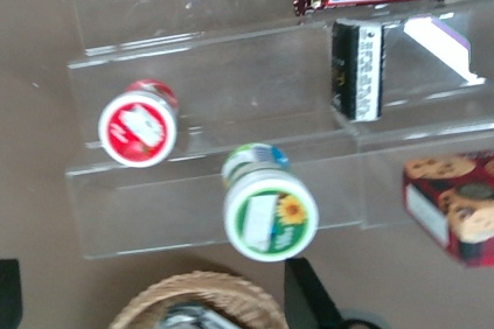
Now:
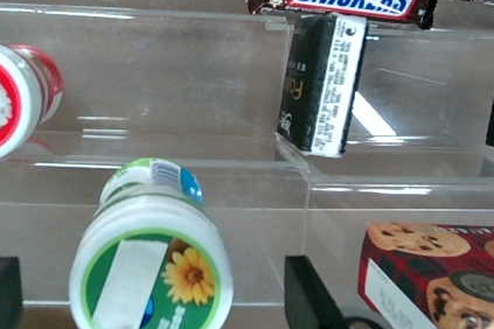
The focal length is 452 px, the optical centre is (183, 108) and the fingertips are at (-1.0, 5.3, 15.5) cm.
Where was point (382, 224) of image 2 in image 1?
[415, 160]
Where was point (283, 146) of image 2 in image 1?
[337, 115]
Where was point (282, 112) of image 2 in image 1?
[333, 92]
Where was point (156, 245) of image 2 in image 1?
[269, 197]
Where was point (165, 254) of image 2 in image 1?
[275, 201]
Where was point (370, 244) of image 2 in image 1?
[405, 175]
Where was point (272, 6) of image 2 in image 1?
[314, 8]
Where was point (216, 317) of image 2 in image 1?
[308, 231]
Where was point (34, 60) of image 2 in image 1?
[158, 90]
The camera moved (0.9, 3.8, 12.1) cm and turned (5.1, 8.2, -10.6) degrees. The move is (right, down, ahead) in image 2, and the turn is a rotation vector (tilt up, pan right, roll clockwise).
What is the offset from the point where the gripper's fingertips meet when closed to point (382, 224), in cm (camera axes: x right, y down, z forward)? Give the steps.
Same point in image 1: (415, 160)
Lens distortion: small
Without the rotation = (415, 160) rotated by (-5.1, -8.2, 10.6) degrees = (326, 231)
Shift in x = 326 − 382 = -56 px
Pixels from centre = 326 − 183 = 143 px
Depth = (focal length × move right − pixels from centre × move ahead) / shift = (452 × 0.9 − 143 × 12.1) / (-56) = (406.8 − 1730.3) / (-56) = -1323.5 / (-56) = 23.6 cm
Right of the camera ≈ 10.5 cm
Down from the camera ≈ 6.2 cm
From the fingertips = (right, down, depth) − fingertips = (10.5, 6.2, 23.6) − (-1.0, 5.3, 15.5) = (11.5, 0.9, 8.1) cm
Between the fingers? no
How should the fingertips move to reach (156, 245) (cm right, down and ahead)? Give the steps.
Same point in image 1: (269, 197)
Lens distortion: small
Without the rotation = (269, 197) rotated by (-5.1, -8.2, 10.6) degrees = (183, 246)
Shift in x = 183 − 156 = 27 px
Pixels from centre = 183 − 183 = 0 px
Depth = (focal length × move right − pixels from centre × move ahead) / shift = (452 × 0.9 − 0 × 12.1) / 27 = (406.8 − 0) / 27 = 406.8 / 27 = 15.1 cm
Right of the camera = (x − centre x) × depth / focal length = (156 − 183) × 15.1 / 452 = -0.9 cm
Down from the camera = (y − centre y) × depth / focal length = (245 − 108) × 15.1 / 452 = 4.6 cm
From the fingertips = (right, down, depth) − fingertips = (-0.9, 4.6, 15.1) − (-1.0, 5.3, 15.5) = (0.1, -0.7, -0.4) cm
Between the fingers? yes
